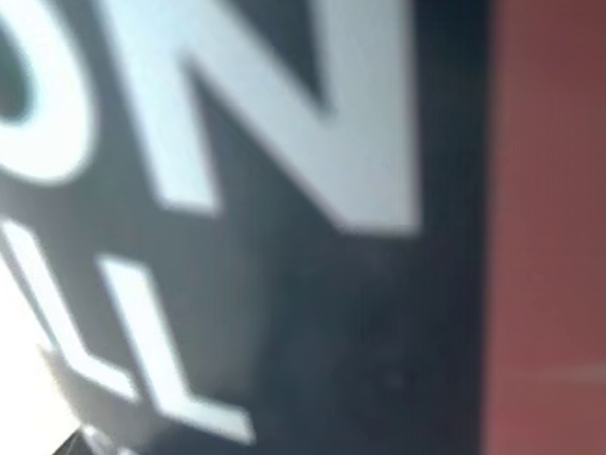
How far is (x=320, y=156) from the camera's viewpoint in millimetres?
40

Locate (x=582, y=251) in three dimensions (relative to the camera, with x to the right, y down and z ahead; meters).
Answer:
(0.015, 0.001, 0.038)

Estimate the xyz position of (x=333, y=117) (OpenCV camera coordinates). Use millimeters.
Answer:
(2, -6, 39)

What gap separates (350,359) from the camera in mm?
44

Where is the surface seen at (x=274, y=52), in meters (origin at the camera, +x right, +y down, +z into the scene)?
(-0.001, -0.009, 0.038)

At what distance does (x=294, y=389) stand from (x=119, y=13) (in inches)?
0.95

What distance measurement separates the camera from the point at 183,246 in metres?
0.05

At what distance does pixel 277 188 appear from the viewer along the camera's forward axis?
0.04 metres

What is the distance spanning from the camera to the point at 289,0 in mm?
36

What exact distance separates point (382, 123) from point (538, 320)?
0.01m

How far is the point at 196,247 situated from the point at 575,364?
0.078 ft

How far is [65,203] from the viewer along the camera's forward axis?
0.159ft

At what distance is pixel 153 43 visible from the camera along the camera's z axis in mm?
40

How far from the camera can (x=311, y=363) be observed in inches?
1.78

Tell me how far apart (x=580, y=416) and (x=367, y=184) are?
0.064 feet

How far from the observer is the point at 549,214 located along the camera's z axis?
3.8cm

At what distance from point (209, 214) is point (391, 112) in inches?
0.50
